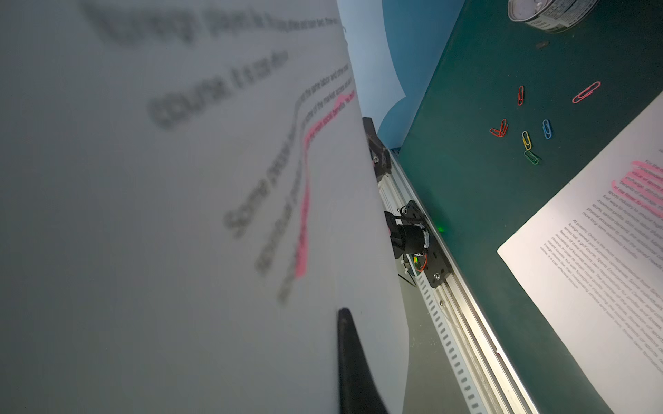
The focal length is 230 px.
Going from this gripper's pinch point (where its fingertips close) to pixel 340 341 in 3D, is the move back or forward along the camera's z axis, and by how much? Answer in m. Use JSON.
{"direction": "back", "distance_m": 0.018}

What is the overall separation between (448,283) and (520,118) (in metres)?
0.31

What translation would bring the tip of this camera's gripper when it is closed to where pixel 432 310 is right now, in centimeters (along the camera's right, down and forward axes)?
(22.1, 19.0, 41.8)

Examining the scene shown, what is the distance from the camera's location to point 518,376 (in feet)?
1.10

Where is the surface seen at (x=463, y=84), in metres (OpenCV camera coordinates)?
(0.276, -0.213, 0.488)

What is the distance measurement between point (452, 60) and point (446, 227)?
35.1 cm

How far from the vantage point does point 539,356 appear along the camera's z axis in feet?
1.02

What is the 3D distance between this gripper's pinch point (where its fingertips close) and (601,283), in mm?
343

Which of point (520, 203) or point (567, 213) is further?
point (520, 203)

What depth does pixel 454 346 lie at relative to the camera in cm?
44.6

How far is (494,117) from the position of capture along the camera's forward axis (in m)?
0.41

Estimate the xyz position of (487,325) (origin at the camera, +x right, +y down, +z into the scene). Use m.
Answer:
(0.258, 0.204, 0.385)

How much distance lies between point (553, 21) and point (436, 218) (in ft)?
1.16

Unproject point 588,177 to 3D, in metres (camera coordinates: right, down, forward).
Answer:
(0.306, -0.017, 0.276)

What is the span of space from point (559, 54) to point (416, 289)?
19.10 inches

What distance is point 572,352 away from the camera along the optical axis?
278 mm

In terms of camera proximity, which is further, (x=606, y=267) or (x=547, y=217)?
(x=547, y=217)

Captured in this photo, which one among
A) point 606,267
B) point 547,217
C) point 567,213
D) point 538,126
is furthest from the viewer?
point 538,126

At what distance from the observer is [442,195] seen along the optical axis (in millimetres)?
520

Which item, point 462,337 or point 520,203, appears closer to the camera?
point 520,203

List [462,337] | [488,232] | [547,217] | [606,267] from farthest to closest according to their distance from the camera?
[462,337], [488,232], [547,217], [606,267]

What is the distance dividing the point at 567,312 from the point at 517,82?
315mm

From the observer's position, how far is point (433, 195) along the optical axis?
0.55 metres

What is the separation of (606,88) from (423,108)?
1.219 feet

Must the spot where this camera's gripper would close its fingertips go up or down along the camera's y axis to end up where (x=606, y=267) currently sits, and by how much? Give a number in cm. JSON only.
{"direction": "down", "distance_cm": 2.6}

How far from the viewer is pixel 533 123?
34.5cm

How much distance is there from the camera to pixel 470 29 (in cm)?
48.1
